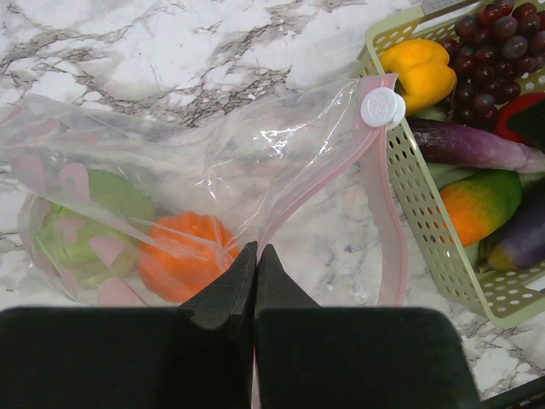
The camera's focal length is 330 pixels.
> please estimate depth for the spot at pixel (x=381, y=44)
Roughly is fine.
Approximately 13 in
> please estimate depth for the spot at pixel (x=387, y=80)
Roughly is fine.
Approximately 5 in
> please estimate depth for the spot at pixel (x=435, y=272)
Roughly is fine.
Approximately 14 in
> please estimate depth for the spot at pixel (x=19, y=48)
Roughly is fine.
Approximately 13 in
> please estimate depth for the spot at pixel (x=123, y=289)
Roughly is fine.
Approximately 11 in
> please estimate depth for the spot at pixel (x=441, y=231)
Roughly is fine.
Approximately 12 in
